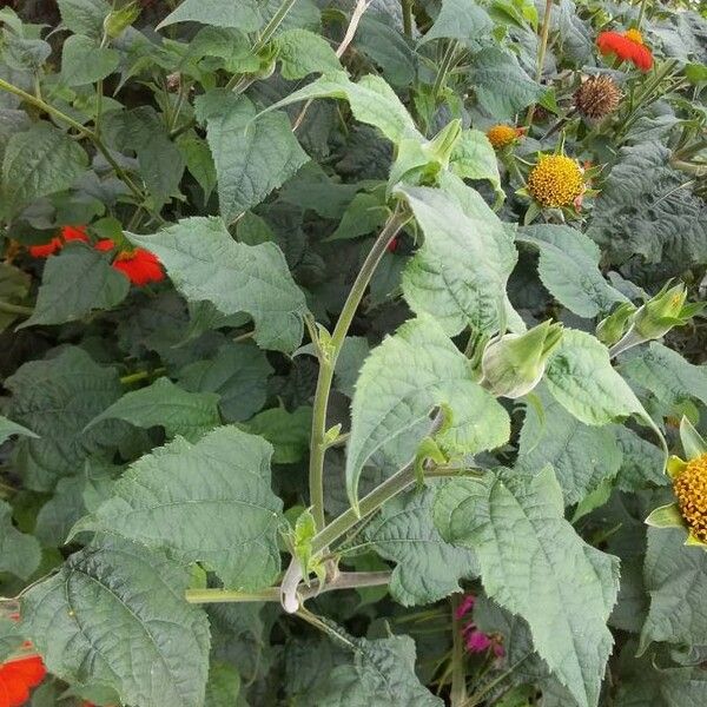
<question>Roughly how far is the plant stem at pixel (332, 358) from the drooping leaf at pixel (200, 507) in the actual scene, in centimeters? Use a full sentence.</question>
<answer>A string stretched from the plant stem at pixel (332, 358) to the drooping leaf at pixel (200, 507) would measure 7 cm.</answer>
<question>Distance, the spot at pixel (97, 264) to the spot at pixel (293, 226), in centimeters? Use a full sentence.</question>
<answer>The spot at pixel (97, 264) and the spot at pixel (293, 226) are 10 cm apart.</answer>
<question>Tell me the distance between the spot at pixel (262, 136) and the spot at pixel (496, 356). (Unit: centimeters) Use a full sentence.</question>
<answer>distance from the spot at pixel (262, 136) to the spot at pixel (496, 356) is roughly 17 cm</answer>
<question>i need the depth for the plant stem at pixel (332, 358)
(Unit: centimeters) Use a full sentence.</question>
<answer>The plant stem at pixel (332, 358) appears at a camera distance of 41 cm.</answer>
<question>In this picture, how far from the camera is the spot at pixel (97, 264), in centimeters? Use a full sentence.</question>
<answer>The distance from the camera to the spot at pixel (97, 264) is 57 cm.</answer>
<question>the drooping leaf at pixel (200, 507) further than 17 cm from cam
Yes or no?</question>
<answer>Yes.</answer>
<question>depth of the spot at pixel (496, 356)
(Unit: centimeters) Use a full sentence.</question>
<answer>The spot at pixel (496, 356) appears at a camera distance of 34 cm.</answer>
